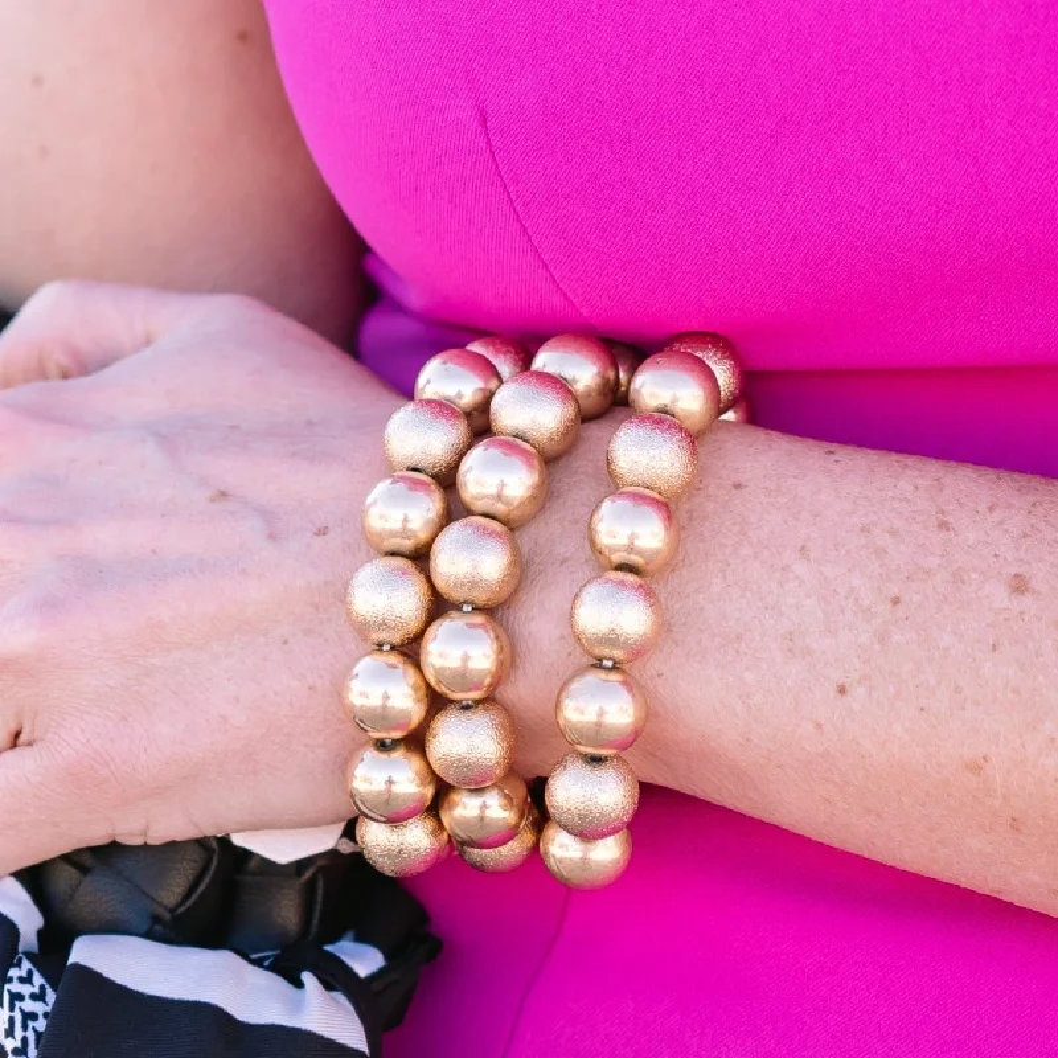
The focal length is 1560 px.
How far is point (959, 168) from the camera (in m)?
0.22
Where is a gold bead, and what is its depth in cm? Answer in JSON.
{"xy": [591, 795], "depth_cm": 23.4}
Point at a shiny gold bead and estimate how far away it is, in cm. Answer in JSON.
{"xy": [475, 562], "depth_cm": 23.6}
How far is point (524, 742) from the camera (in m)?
0.25
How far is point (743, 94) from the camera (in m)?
0.22
